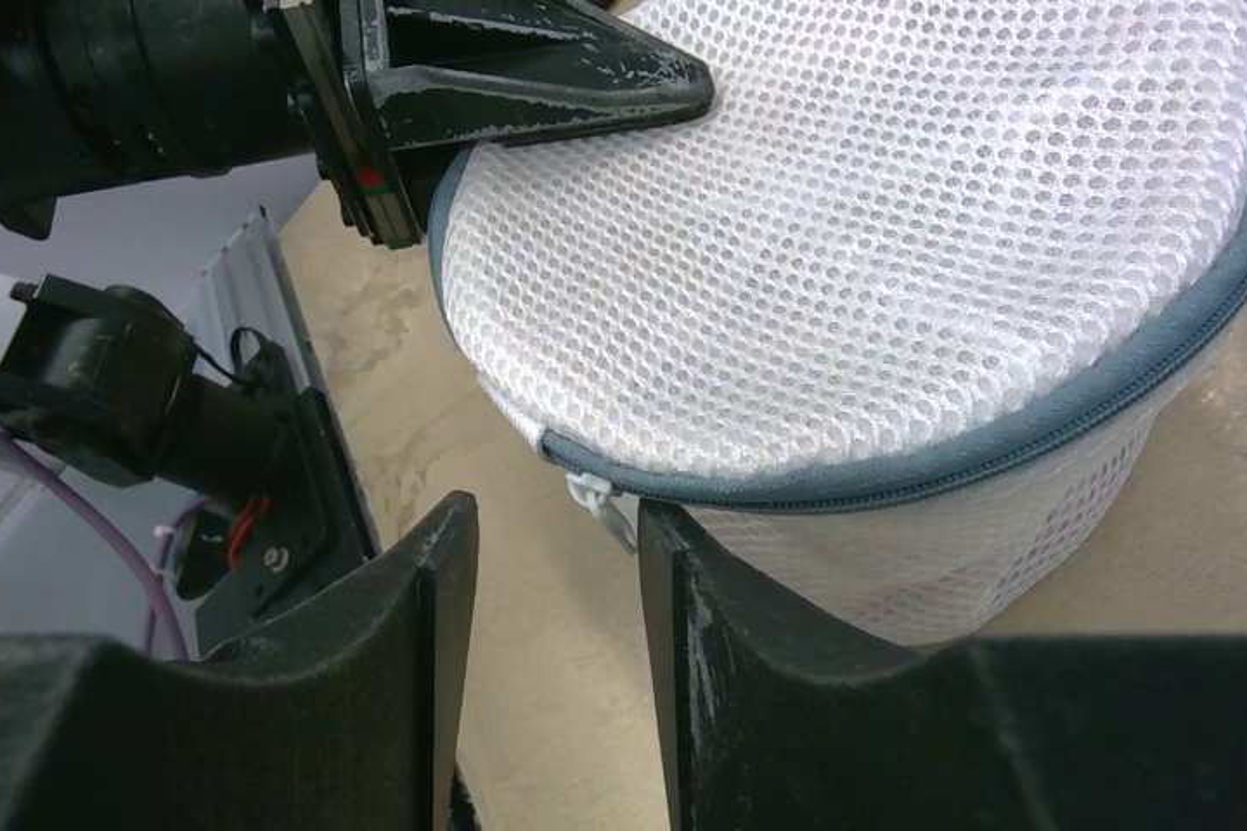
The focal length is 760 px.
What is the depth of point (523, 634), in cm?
30.1
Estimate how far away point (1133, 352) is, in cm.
10.9
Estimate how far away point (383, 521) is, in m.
0.385
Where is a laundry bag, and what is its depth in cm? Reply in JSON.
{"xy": [839, 310], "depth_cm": 13.6}
